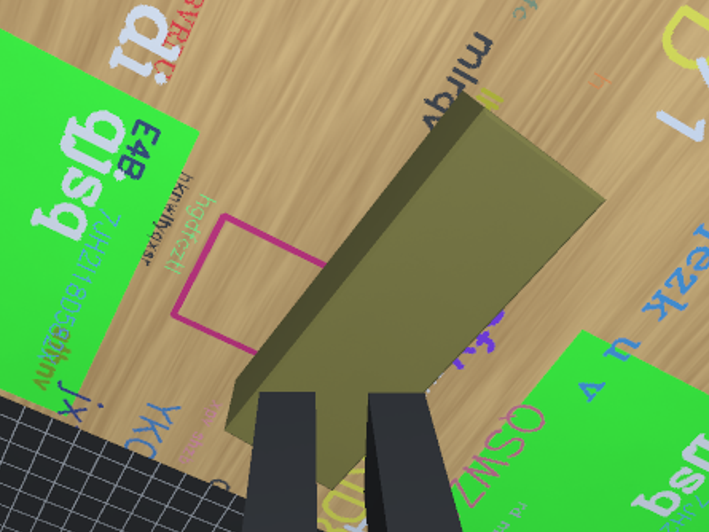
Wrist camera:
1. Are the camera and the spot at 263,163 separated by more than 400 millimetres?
no
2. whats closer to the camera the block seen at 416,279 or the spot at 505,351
the block seen at 416,279
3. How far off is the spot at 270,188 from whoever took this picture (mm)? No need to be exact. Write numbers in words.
one hundred eighty millimetres
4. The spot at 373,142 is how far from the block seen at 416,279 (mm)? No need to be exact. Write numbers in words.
forty-two millimetres
